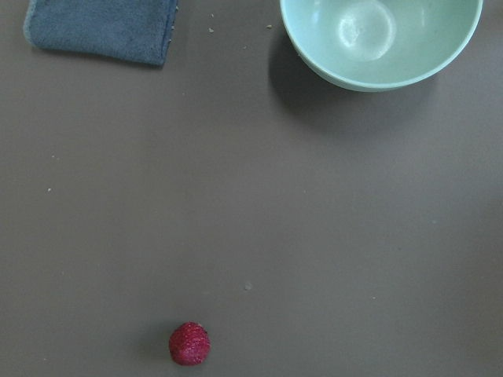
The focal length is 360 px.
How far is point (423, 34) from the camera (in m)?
0.277
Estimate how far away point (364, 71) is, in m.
0.286
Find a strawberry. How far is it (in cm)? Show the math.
Position in the image: (189, 341)
Edge pixels: (169, 344), (209, 344)
Span in the image = 209 - 169 = 40 px
True span ~ 3.0 cm
Depth = focal length * true span / span in the image = 360 * 3.0 / 40 = 27.0 cm
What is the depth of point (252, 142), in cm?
30.2
